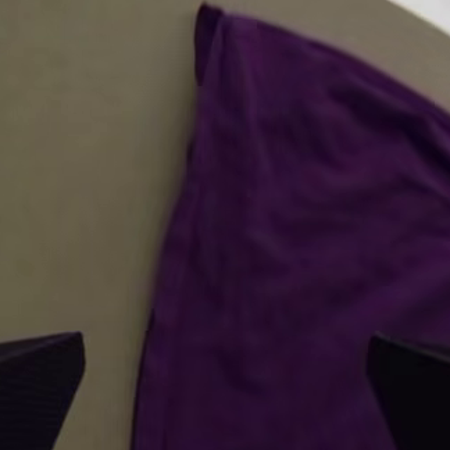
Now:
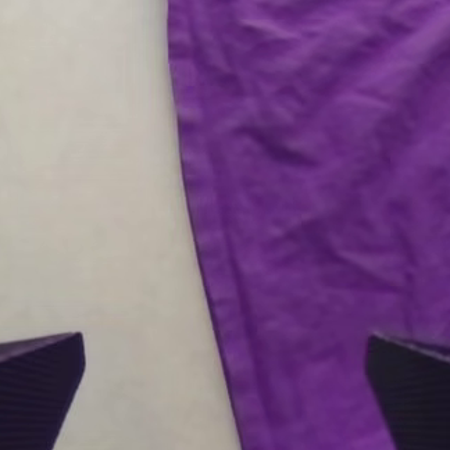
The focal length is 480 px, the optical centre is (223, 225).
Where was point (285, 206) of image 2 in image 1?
[225, 429]
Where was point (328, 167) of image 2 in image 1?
[277, 404]
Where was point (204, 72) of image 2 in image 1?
[193, 275]
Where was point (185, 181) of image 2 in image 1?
[140, 382]
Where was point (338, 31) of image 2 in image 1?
[333, 265]
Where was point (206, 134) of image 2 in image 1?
[174, 341]
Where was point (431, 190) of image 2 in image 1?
[359, 439]
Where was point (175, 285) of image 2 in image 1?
out of view
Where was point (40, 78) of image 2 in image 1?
[24, 212]
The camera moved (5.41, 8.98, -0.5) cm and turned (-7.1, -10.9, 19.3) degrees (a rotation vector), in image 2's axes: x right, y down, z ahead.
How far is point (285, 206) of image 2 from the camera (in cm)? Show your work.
Match in image 1: (225, 429)
Lens distortion: too large to triangulate
Depth by eye ≈ 29.5 cm
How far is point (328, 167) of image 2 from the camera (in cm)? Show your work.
Match in image 1: (277, 404)
Lens distortion: too large to triangulate
Depth by eye ≈ 30.0 cm
